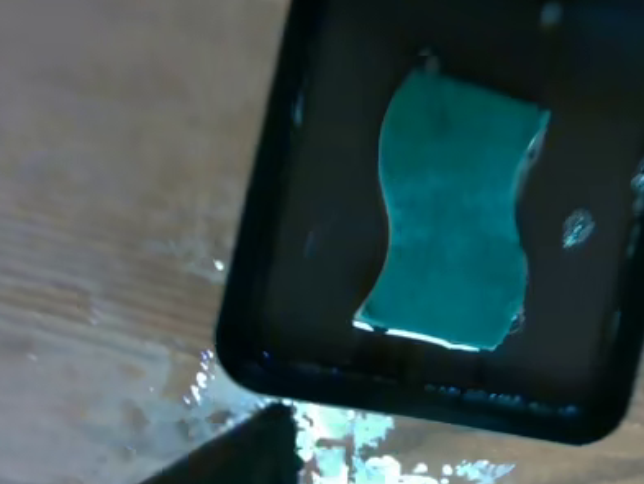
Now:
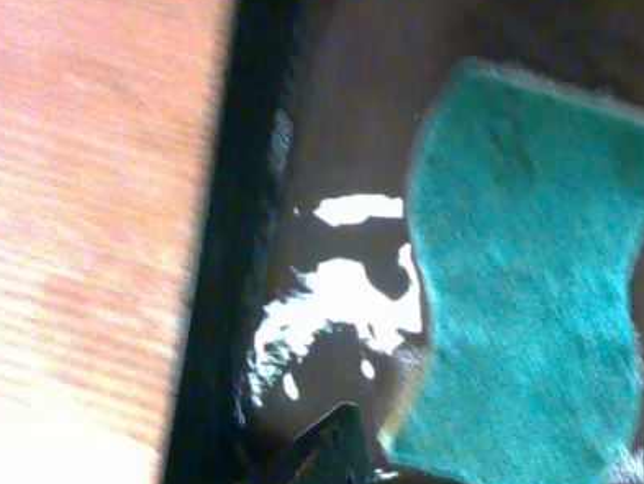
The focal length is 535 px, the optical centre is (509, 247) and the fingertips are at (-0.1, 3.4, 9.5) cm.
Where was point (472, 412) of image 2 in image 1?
[417, 285]
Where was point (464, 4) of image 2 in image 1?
[414, 38]
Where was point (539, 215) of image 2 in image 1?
[458, 158]
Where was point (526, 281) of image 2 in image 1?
[451, 199]
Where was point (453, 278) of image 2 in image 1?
[406, 198]
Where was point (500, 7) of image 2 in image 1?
[435, 40]
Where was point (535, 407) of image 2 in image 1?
[459, 281]
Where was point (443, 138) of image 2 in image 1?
[400, 113]
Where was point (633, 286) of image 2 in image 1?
[517, 209]
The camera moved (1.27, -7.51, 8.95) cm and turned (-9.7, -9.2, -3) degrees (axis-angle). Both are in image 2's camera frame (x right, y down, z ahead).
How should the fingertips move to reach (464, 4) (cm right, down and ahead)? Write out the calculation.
In image 1: (414, 38)
Lens distortion: small
Without the rotation = (414, 38) rotated by (9.7, 9.2, 3) degrees = (511, -74)
Disparity in y = -74 - 4 = -78 px
Pixels from centre = -74 - 247 = -321 px
Depth = (focal length * move down - pixels from centre * move ahead) / disparity = (535 * (-7.51) - (-321) * 8.95) / (-78) = (-4017.85 - (-2872.95)) / (-78) = -1144.9 / (-78) = 14.7 cm
Right of the camera = (x - centre x) * depth / focal length = (464 - 509) * 14.7 / 535 = -1.2 cm
Down from the camera = (y - centre y) * depth / focal length = (4 - 247) * 14.7 / 535 = -6.7 cm
From the fingertips = (right, down, depth) - fingertips = (-1.2, -6.7, 14.7) - (-0.1, 3.4, 9.5) = (-1.1, -10.1, 5.2) cm
Is that point where the fingertips would close? no
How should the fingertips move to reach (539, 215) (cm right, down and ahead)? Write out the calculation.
In image 1: (458, 158)
Lens distortion: small
Without the rotation = (458, 158) rotated by (9.7, 9.2, 3) degrees = (551, 61)
Disparity in y = 61 - 215 = -154 px
Pixels from centre = 61 - 247 = -186 px
Depth = (focal length * move down - pixels from centre * move ahead) / disparity = (535 * (-7.51) - (-186) * 8.95) / (-154) = (-4017.85 - (-1664.7)) / (-154) = -2353.15 / (-154) = 15.3 cm
Right of the camera = (x - centre x) * depth / focal length = (539 - 509) * 15.3 / 535 = 0.9 cm
Down from the camera = (y - centre y) * depth / focal length = (215 - 247) * 15.3 / 535 = -0.9 cm
From the fingertips = (right, down, depth) - fingertips = (0.9, -0.9, 15.3) - (-0.1, 3.4, 9.5) = (1.0, -4.3, 5.8) cm
Is that point where the fingertips would close? no
